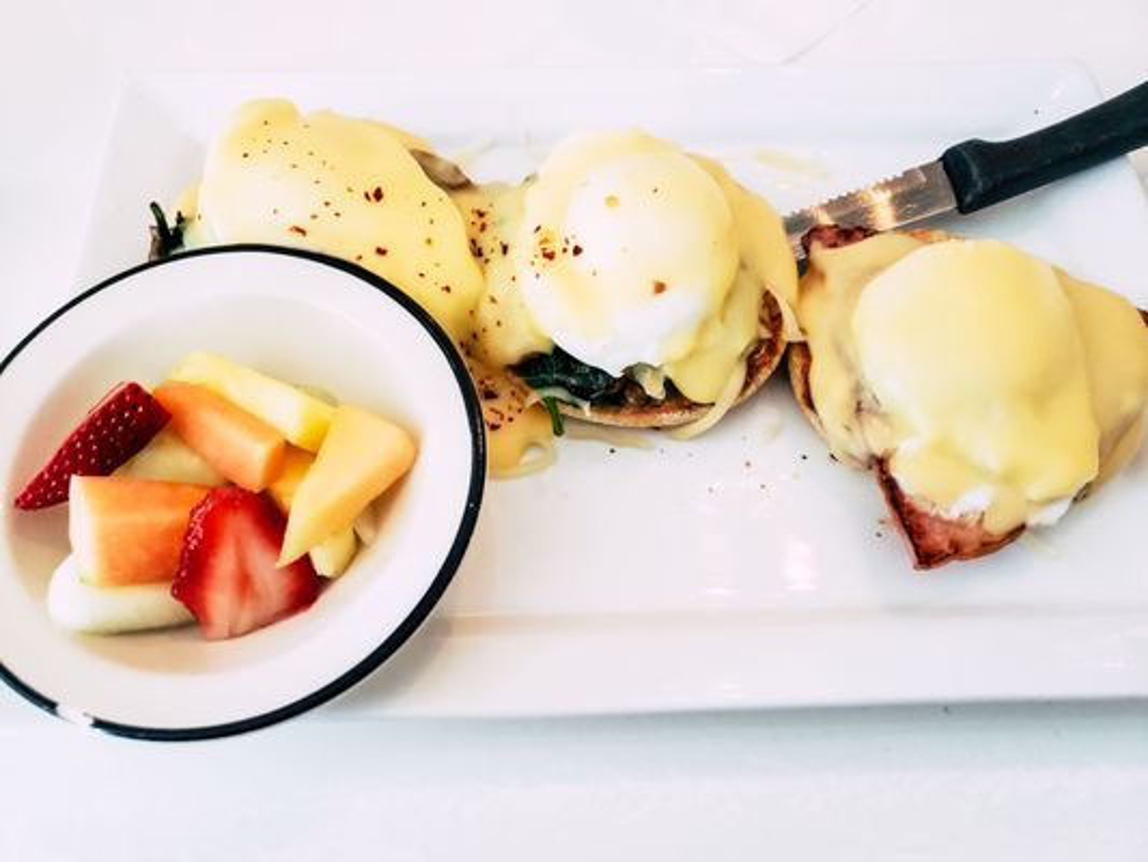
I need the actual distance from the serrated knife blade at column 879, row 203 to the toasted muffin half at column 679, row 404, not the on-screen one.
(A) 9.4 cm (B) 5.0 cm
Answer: A
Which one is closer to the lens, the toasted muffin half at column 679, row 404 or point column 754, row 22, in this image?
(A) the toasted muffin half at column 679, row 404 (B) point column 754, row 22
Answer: A
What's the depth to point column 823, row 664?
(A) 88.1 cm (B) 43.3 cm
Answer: B
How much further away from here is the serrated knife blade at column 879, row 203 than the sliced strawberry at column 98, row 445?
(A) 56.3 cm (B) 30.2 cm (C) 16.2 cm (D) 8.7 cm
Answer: D
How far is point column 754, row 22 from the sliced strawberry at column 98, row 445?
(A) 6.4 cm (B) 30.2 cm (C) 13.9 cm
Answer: B
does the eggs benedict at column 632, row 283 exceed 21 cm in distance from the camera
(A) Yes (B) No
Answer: A
